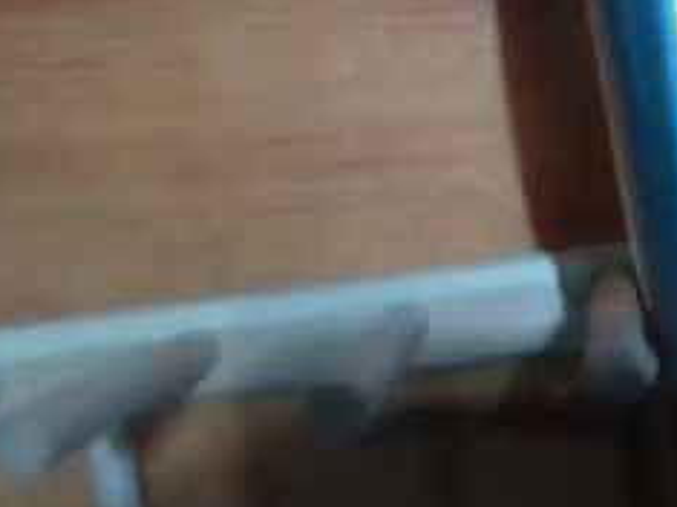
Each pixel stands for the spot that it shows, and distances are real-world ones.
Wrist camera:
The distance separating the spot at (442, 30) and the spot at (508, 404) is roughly 8.0 centimetres.
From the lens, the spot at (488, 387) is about 27.8 centimetres away.
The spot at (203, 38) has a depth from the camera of 28.2 centimetres.
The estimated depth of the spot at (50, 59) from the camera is 28.8 centimetres.
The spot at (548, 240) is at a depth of 27.5 centimetres.
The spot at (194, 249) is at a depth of 28.7 centimetres.
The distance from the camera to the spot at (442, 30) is 27.4 centimetres.
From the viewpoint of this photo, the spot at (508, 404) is 27.8 centimetres away.
